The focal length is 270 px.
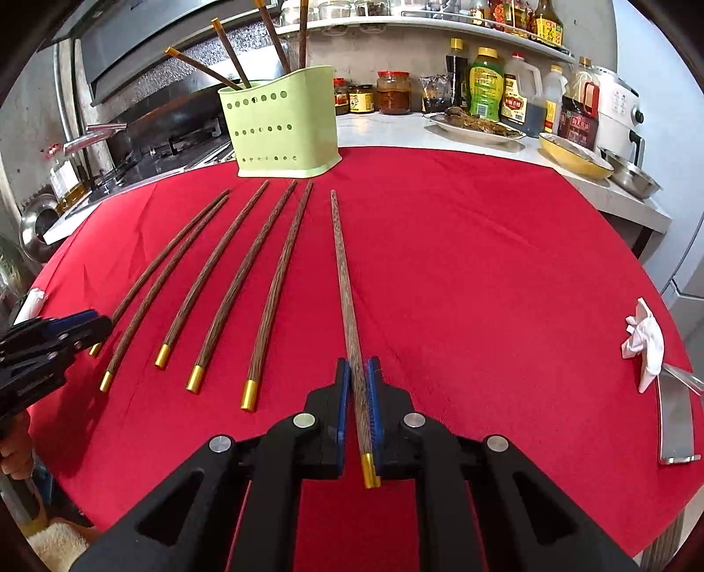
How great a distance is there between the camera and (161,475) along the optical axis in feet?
0.30

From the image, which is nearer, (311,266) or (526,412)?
(526,412)

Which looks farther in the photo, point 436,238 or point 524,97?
point 524,97

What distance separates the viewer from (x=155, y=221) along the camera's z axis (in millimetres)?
276

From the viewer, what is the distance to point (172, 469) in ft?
0.31

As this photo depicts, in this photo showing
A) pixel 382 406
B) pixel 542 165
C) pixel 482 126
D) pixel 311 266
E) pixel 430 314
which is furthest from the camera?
pixel 482 126

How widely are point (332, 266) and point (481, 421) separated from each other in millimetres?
135

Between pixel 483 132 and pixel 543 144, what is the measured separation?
150mm

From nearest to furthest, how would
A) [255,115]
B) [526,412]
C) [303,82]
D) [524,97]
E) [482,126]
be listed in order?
[526,412]
[303,82]
[255,115]
[482,126]
[524,97]

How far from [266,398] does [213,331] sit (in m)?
0.06

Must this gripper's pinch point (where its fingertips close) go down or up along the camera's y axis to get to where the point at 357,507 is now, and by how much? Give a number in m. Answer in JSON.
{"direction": "down", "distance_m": 0.050}

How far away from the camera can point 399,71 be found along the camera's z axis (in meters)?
0.55

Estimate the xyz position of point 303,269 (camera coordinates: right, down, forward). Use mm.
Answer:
(-36, -22, 187)

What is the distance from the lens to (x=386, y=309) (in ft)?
0.52

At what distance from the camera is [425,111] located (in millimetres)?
590

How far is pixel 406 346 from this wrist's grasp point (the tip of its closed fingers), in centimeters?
3.1

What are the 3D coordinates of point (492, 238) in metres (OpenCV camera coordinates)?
(0.113, -0.051, 0.201)

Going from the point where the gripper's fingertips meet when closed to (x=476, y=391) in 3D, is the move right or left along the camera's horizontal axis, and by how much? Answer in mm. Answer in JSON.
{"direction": "right", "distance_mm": 60}

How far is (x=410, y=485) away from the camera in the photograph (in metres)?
0.09

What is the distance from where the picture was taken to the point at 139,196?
0.37 metres

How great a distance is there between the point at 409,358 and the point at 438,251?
92 mm

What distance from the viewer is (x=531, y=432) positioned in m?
0.10

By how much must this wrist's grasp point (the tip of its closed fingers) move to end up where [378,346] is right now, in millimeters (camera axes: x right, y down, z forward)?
(11, -12, 13)

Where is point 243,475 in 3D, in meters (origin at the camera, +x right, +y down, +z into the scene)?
(-0.033, 0.051, 0.062)

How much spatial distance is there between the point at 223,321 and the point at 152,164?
2.379 ft

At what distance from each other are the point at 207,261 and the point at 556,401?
267mm

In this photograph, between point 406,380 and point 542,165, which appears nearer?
point 406,380
